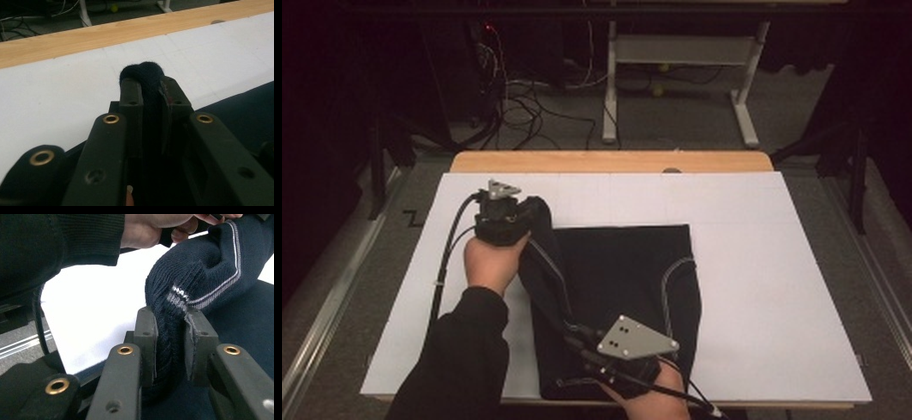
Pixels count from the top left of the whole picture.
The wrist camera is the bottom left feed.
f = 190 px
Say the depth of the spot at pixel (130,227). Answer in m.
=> 0.170 m from the camera.
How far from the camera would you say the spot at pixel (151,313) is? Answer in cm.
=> 10.3 cm, roughly.
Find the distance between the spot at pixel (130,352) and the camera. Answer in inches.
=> Looks like 2.8 in.
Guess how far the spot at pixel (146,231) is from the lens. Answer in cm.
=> Depth: 18.3 cm.
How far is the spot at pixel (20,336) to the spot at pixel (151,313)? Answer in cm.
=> Roughly 137.7 cm in a straight line.
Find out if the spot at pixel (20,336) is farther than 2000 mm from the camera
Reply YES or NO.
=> NO
